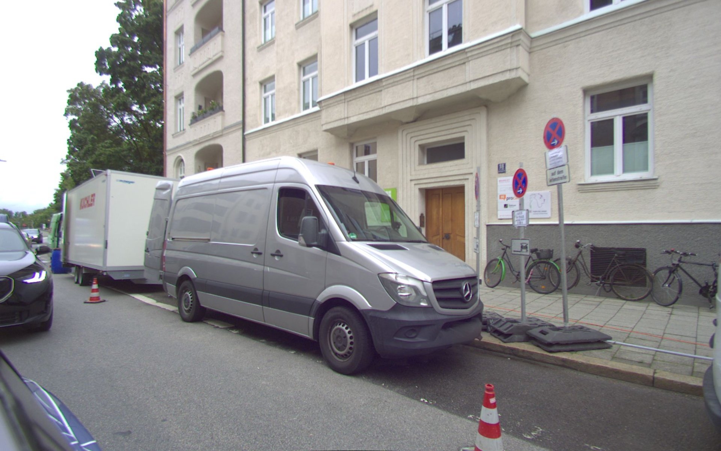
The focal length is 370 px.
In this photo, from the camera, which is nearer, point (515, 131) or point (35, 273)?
point (35, 273)

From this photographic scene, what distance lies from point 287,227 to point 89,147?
34.9 meters

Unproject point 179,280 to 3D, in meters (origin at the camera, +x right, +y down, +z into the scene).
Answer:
(-3.14, 0.98, 6.70)

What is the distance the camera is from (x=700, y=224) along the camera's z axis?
22.2 feet

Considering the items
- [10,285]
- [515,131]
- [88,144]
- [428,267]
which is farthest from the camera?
[88,144]

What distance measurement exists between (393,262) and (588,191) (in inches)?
252

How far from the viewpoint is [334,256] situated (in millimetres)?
4069

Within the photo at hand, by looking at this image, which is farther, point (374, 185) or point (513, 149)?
point (513, 149)

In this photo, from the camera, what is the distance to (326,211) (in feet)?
14.0

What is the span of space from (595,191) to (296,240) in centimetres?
676

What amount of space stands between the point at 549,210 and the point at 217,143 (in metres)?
16.5

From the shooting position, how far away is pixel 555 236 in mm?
8416

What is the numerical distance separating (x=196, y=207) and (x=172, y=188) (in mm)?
1408

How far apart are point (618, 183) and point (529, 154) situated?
1904mm

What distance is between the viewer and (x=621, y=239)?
24.8 feet

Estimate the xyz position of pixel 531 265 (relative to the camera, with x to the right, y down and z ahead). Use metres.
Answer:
(4.01, 0.92, 8.51)

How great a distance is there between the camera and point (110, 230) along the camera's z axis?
345 inches

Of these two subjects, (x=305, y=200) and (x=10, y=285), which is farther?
(x=10, y=285)

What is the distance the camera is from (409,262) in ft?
12.3

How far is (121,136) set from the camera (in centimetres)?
3839

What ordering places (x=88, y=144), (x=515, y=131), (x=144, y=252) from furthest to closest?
(x=88, y=144) > (x=515, y=131) > (x=144, y=252)

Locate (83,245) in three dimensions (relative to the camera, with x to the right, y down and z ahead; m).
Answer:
(-7.46, 0.56, 10.30)

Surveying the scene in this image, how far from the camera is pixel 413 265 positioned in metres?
3.71
